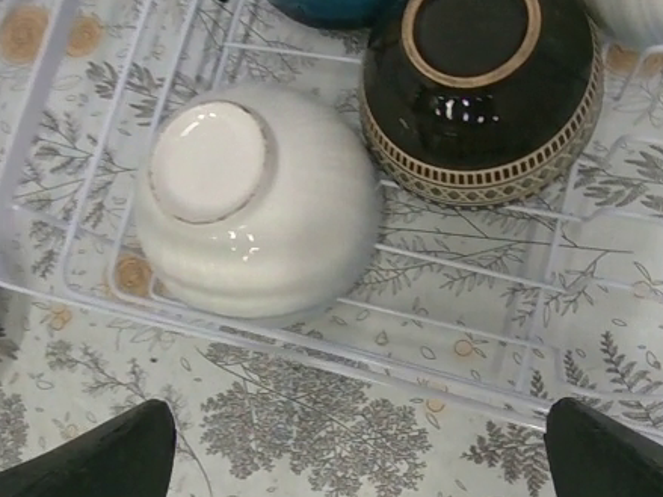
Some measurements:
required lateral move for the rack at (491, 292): right
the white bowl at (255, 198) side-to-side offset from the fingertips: 4.2 centimetres left
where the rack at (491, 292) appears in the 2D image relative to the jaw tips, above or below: above
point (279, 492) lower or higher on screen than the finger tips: lower
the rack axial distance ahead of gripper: 14.1 centimetres
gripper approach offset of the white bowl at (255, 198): 12.5 centimetres
